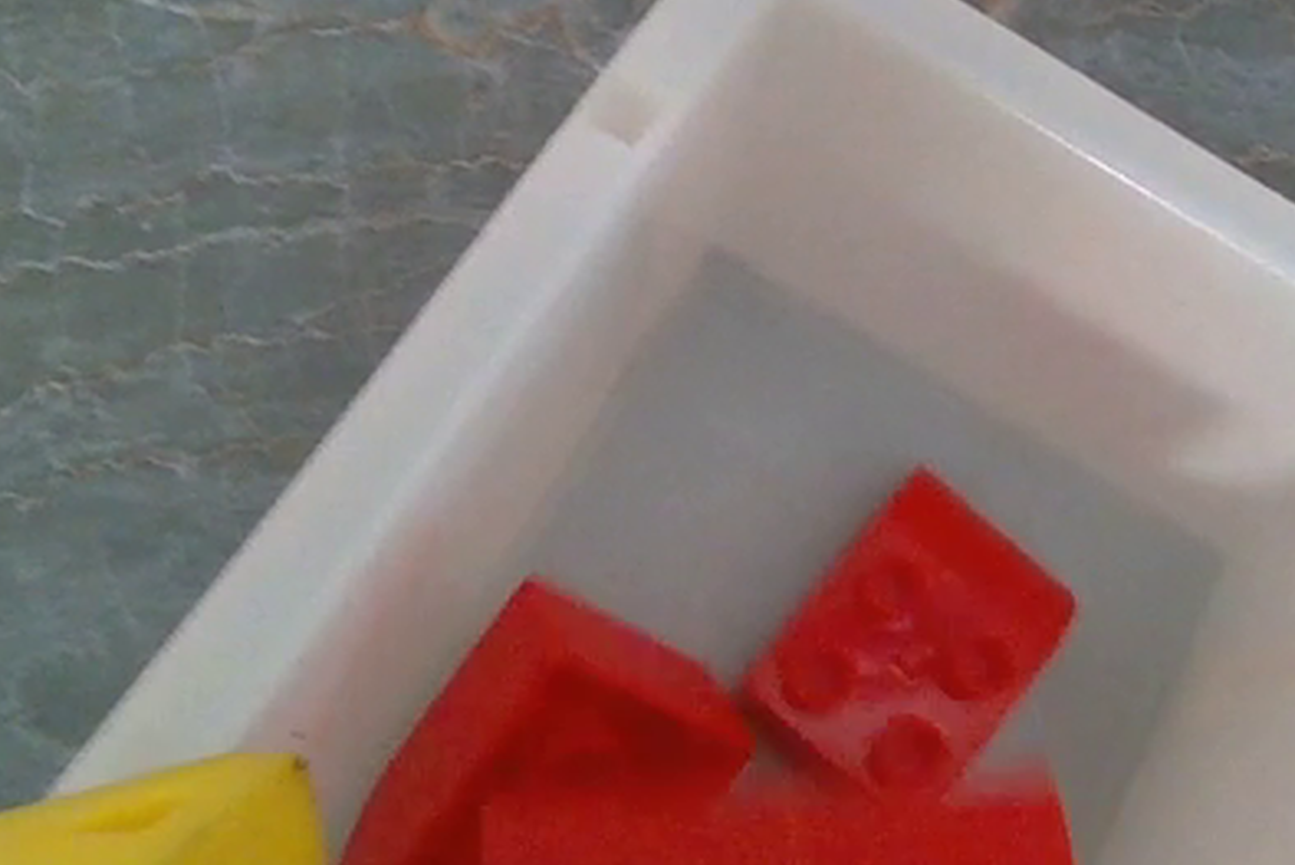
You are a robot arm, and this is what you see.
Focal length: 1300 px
Checking: how far is the red lego seen at (935, 619) from my camera right now? No need to be exact.
7in.
In this image, is the red lego seen at (935, 619) narrower than 3in? Write 1 for yes and 0 for no.
1
Estimate how far from the lens the white three-compartment tray is. No need to be exact.
7in.
